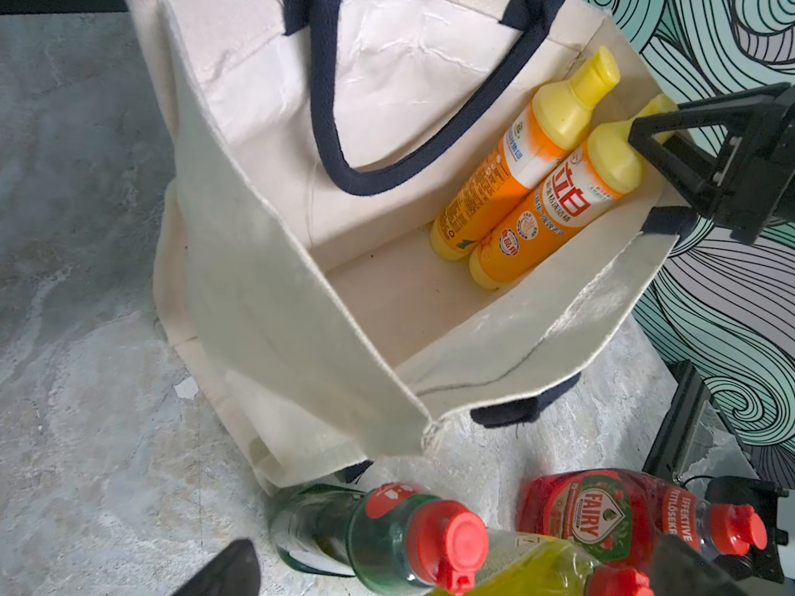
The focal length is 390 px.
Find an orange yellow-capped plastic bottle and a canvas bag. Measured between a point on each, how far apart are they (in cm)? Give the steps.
Orange yellow-capped plastic bottle: pixel (545, 131), depth ≈ 32.3 cm
Canvas bag: pixel (338, 339), depth ≈ 12.3 cm
Offset in the image plane ≈ 18.9 cm
Depth offset = 32.3 - 12.3 = 20.0 cm
Total distance = √(offset in the image plane² + depth offset²) = √(18.9² + 20.0²) = 27.5 cm
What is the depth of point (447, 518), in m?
0.160
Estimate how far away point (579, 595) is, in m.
0.213
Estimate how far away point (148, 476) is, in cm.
26.7
